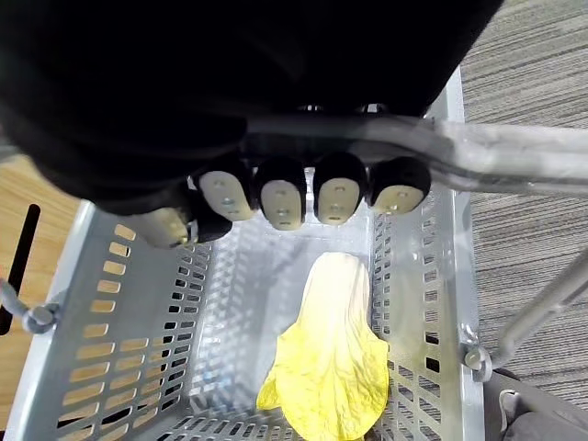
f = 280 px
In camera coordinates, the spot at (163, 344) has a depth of 27.7 centimeters.
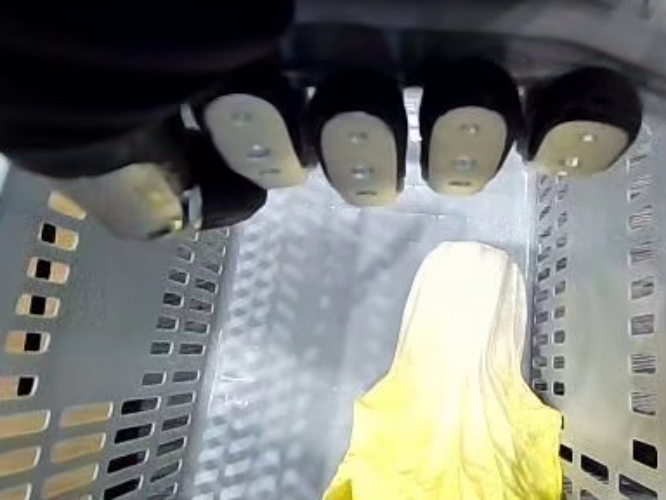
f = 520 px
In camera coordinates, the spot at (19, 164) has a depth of 7.8 centimeters.
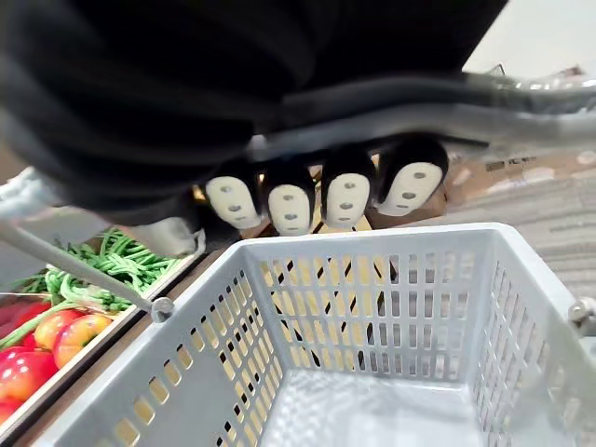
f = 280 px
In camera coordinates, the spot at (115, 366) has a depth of 17.2 centimeters.
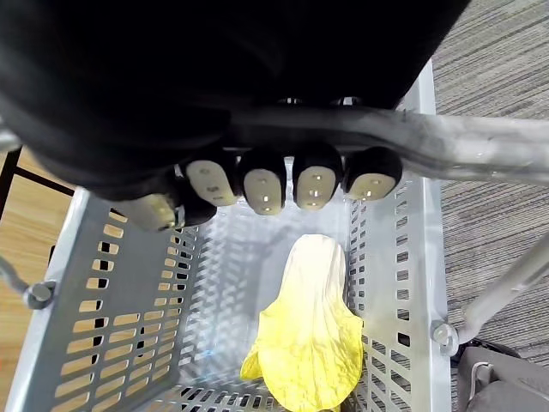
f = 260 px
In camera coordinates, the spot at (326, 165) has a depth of 7.6 centimeters.
